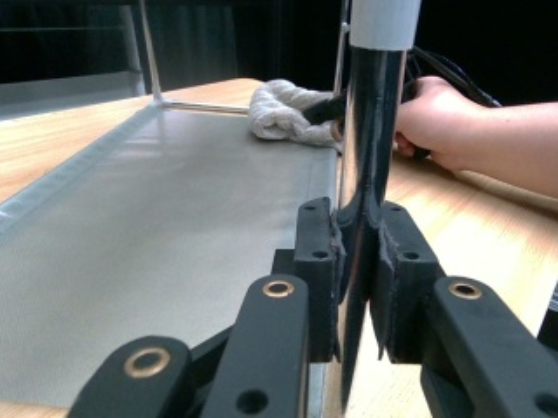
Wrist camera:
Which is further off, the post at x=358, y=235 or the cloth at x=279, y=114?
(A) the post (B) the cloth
B
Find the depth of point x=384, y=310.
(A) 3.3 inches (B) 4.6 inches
A
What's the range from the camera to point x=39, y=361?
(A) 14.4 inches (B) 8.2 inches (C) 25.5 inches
B
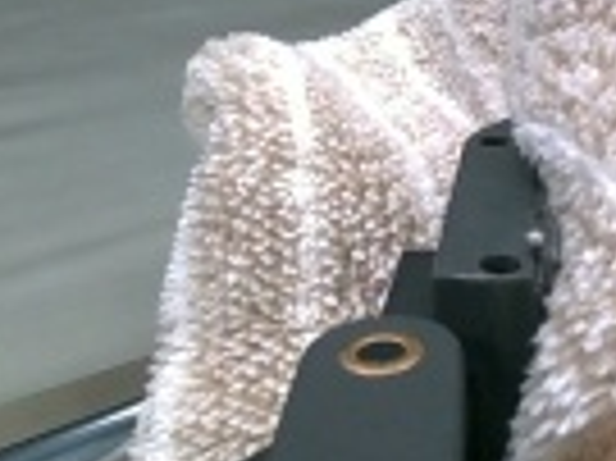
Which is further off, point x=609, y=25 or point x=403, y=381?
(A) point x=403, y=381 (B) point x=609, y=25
B
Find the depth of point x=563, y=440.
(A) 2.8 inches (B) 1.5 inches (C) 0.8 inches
A
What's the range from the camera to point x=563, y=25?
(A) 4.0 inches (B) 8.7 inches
A
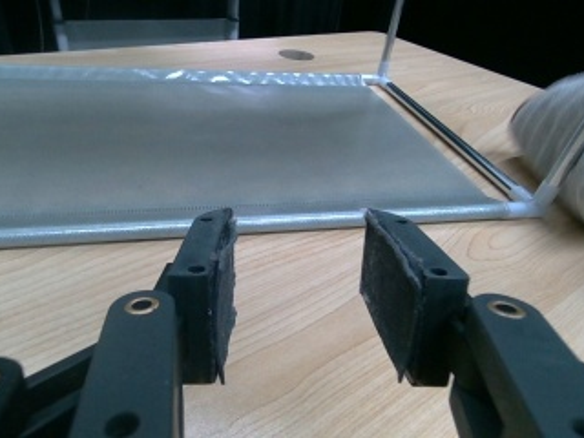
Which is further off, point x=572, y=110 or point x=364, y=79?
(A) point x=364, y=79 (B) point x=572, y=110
A
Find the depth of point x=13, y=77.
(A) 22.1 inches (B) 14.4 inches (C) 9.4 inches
B
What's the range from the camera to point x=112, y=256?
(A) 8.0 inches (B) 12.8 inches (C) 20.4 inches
A
